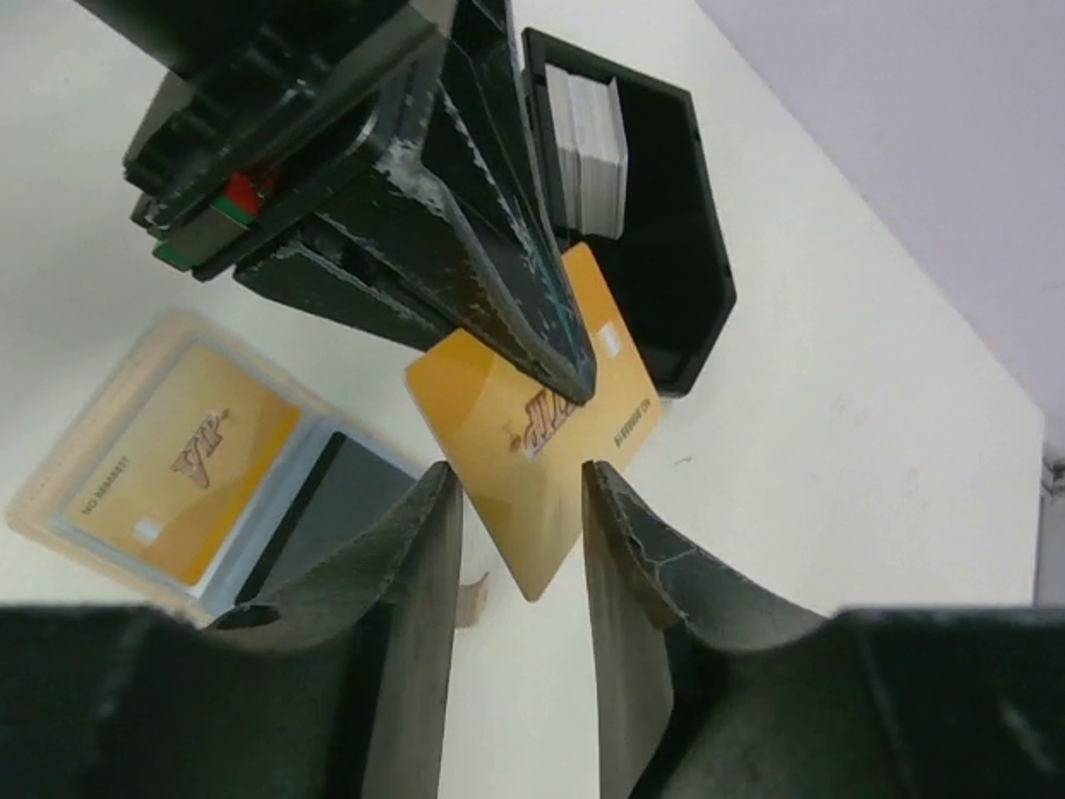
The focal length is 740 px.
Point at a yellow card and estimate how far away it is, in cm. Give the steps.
Location: (165, 494)
Edges: (126, 552), (246, 372)
Size in the image = √((246 - 126)² + (552 - 372)²) = 216 px
Physical size ≈ 8.5 cm
Distance = focal length · physical size / size in the image = 740 · 8.5 / 216 = 29.1 cm
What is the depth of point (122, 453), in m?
0.281
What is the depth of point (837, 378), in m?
0.573
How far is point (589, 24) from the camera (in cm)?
54.6
